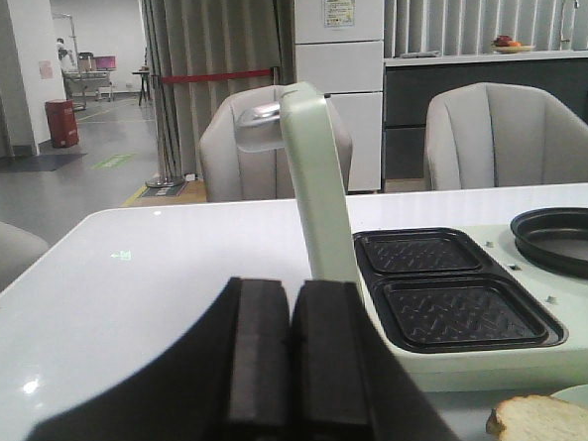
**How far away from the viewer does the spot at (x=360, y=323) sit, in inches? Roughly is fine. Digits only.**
4

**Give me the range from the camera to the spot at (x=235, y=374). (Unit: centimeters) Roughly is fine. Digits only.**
8

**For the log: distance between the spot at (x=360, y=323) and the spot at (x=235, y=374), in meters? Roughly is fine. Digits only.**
0.03

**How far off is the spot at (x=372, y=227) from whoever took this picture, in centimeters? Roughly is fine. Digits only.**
77

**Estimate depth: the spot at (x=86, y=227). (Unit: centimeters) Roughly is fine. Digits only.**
83

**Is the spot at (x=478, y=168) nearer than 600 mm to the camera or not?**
No

